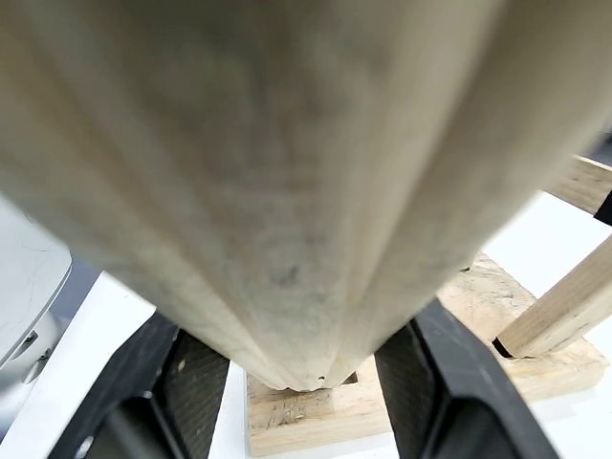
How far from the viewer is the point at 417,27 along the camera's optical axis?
25 mm

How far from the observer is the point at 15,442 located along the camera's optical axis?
17.5 cm

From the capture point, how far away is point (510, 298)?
0.232m

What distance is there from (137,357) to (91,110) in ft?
0.165

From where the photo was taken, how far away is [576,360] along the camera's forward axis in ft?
0.628

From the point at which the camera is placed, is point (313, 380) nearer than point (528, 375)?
Yes

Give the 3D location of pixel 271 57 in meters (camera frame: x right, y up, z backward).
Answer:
(-0.003, 0.017, -0.026)

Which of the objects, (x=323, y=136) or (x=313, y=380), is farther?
(x=313, y=380)

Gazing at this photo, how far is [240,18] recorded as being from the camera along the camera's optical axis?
25 millimetres

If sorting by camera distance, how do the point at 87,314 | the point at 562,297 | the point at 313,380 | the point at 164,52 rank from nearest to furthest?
1. the point at 164,52
2. the point at 313,380
3. the point at 562,297
4. the point at 87,314

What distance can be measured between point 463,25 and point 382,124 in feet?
0.034

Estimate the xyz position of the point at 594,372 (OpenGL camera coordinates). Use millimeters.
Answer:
(195, -84, -191)

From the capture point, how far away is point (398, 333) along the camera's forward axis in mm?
68

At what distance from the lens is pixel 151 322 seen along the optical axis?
0.224 ft

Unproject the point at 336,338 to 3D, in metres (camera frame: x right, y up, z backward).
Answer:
(0.008, -0.021, -0.067)

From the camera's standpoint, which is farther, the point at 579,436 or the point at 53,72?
the point at 579,436

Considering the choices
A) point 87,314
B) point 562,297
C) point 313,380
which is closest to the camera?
point 313,380

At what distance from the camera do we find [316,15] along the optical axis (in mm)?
26

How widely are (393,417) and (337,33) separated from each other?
0.082 meters

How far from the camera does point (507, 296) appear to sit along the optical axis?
9.22 inches

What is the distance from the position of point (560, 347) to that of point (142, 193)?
0.258m

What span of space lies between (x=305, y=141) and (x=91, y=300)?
31.9cm
